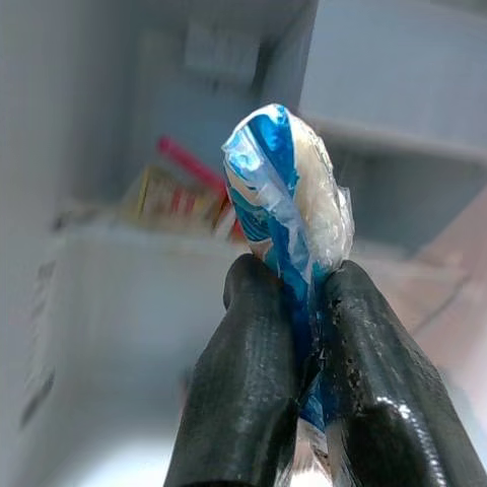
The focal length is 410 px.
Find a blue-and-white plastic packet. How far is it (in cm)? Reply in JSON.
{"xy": [293, 212], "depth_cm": 7.6}
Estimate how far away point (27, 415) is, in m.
0.269
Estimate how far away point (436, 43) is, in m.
0.303
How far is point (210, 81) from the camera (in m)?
0.460
